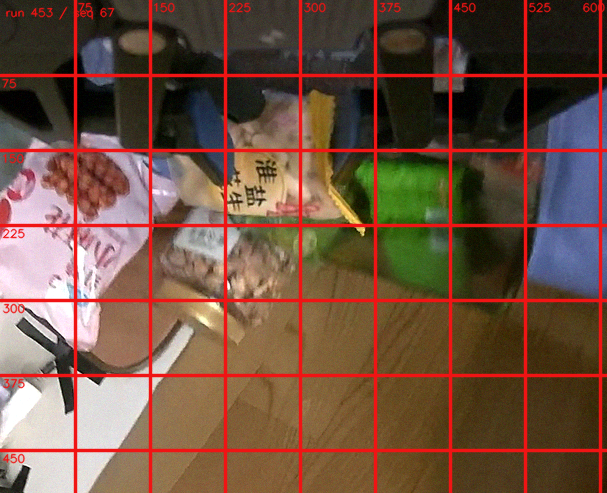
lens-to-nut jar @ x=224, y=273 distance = 35.1 centimeters
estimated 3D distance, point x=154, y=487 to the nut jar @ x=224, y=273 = 20.2 centimeters
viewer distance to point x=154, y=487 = 32.9 centimeters
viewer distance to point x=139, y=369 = 41.6 centimeters
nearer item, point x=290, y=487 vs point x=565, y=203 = Point x=565, y=203
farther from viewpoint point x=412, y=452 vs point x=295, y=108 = Point x=412, y=452
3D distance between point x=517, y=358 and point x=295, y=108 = 28.0 centimeters
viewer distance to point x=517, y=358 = 31.9 centimeters
